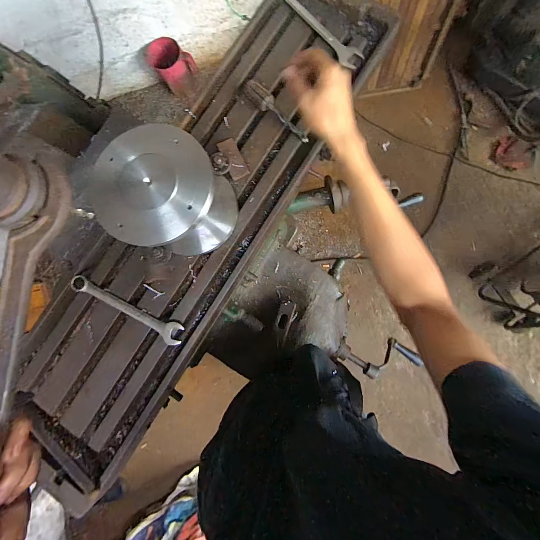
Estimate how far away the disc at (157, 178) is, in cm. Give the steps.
Edge pixels: (86, 185), (213, 185)
Actual size across the view ~ 16.6 cm
Size in pixels = 213 - 86 = 127 px
Focal length ~ 290 px
Distance = focal length * actual size / size in pixels = 290 * 16.6 / 127 = 37.9 cm
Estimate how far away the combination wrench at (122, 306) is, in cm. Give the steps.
Edge pixels: (70, 283), (179, 337)
Actual size across the view ~ 21.7 cm
Size in pixels = sqrt((179 - 70)**2 + (337 - 283)**2) = 122 px
Distance = focal length * actual size / size in pixels = 290 * 21.7 / 122 = 51.6 cm
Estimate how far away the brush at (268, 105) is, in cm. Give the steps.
Edge pixels: (243, 82), (309, 141)
Actual size across the view ~ 16.4 cm
Size in pixels = sqrt((309 - 243)**2 + (141 - 82)**2) = 89 px
Distance = focal length * actual size / size in pixels = 290 * 16.4 / 89 = 53.4 cm
